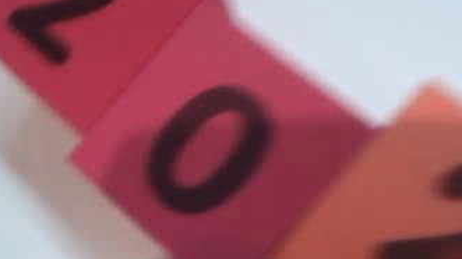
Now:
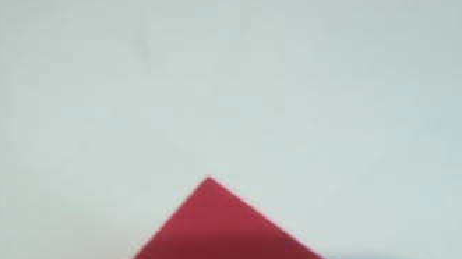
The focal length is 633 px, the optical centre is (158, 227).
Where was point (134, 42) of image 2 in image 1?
out of view
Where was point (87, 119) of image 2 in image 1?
out of view
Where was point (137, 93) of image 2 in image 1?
out of view
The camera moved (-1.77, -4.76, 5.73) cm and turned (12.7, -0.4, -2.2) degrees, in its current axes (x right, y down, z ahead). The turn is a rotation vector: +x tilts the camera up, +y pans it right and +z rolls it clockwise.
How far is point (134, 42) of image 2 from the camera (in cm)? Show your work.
Match in image 1: out of view, so can't triangulate
Depth ≈ 19.8 cm
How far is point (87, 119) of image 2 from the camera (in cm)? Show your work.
Match in image 1: out of view, so can't triangulate
Depth ≈ 19.2 cm
